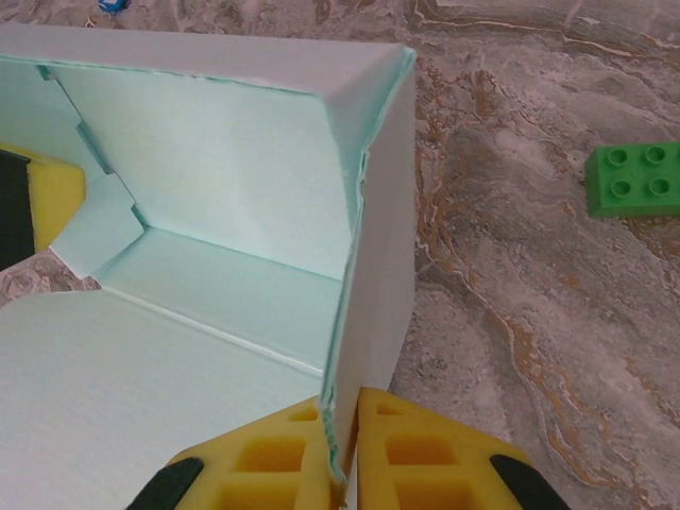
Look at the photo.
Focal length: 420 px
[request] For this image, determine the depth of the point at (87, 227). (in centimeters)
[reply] 19.3 cm
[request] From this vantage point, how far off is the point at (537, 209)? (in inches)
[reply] 8.9 in
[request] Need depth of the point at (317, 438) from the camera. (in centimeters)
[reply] 7.0 cm
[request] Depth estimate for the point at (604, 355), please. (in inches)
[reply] 8.0 in
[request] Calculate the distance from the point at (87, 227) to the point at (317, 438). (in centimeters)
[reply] 17.4 cm
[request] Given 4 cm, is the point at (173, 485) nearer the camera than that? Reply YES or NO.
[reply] NO
